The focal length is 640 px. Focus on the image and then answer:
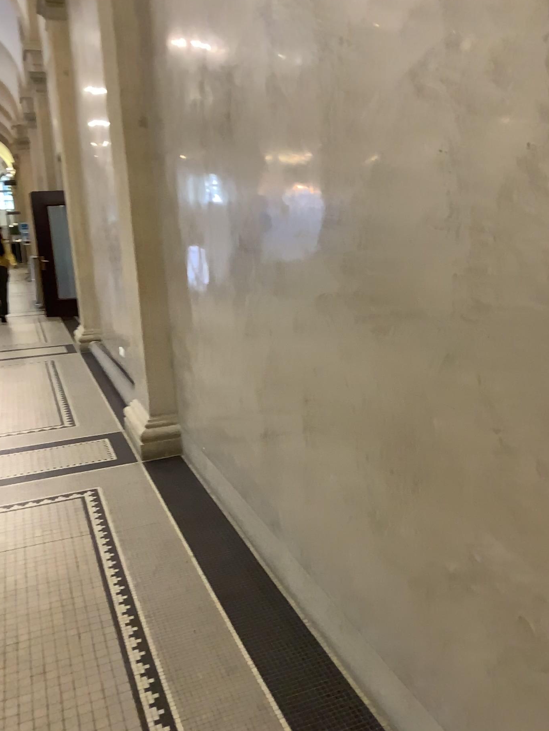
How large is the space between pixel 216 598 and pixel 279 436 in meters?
0.75

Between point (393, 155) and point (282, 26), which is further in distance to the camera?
point (282, 26)

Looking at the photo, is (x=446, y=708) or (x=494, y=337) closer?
(x=494, y=337)

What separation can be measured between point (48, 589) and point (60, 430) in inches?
85.6

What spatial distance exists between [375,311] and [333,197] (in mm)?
386

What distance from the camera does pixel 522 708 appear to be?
53.2 inches

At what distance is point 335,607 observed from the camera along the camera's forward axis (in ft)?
7.29

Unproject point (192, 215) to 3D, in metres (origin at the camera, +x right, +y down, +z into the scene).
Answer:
(-0.42, -0.77, 3.26)

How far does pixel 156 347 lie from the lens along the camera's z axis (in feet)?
13.9

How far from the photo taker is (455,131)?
1.32 metres

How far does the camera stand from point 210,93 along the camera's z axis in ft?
9.08

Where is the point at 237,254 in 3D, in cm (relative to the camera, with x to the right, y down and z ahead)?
(-16, -48, 273)

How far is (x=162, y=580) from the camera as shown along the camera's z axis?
281cm

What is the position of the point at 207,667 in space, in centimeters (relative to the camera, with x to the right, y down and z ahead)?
(-24, 106, 225)

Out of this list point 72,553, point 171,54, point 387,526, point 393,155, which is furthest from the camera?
point 171,54

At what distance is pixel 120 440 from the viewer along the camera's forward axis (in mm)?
4646

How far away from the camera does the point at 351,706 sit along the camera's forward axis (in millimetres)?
2049

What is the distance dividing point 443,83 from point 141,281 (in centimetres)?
314

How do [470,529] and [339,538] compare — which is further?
[339,538]

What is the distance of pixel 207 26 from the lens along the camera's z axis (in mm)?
2708

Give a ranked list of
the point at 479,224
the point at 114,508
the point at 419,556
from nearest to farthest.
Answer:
1. the point at 479,224
2. the point at 419,556
3. the point at 114,508

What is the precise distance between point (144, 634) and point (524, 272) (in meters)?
1.98

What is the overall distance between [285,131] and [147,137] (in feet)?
7.12
